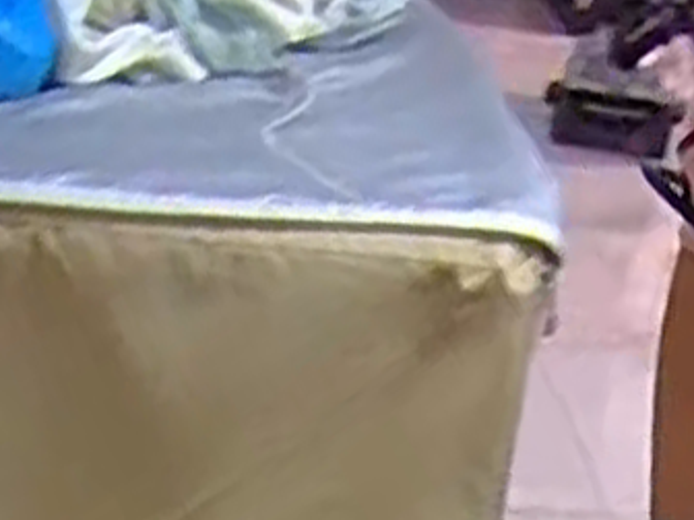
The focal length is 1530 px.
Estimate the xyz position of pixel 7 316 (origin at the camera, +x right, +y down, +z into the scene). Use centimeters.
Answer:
(-16.8, 2.8, 74.9)

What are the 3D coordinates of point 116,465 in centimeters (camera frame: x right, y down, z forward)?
(-11.8, 10.6, 78.2)

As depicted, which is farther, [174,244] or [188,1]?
[188,1]

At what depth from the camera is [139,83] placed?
3.067 feet

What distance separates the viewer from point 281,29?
99.5 centimetres

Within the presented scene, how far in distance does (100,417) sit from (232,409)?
0.222 ft

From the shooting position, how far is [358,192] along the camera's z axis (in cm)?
79.0

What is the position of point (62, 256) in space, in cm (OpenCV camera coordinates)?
(-13.8, -0.1, 73.5)

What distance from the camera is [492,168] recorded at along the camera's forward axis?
32.09 inches

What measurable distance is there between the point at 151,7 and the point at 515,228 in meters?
0.352

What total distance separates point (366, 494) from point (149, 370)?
0.429ft

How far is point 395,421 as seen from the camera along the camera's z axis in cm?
78.4

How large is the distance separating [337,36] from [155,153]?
11.72 inches

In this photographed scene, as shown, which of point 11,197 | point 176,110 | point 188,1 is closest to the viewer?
point 11,197

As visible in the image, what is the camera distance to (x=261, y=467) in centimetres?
78.6

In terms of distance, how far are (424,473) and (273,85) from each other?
29.8 centimetres

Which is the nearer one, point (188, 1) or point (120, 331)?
point (120, 331)

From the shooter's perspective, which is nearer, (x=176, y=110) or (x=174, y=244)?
(x=174, y=244)

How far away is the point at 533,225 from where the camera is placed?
0.772m

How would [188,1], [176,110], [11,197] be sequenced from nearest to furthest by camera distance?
[11,197] → [176,110] → [188,1]

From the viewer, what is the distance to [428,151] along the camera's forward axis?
0.842 m

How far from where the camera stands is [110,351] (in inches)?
30.17

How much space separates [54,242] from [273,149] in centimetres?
17.1
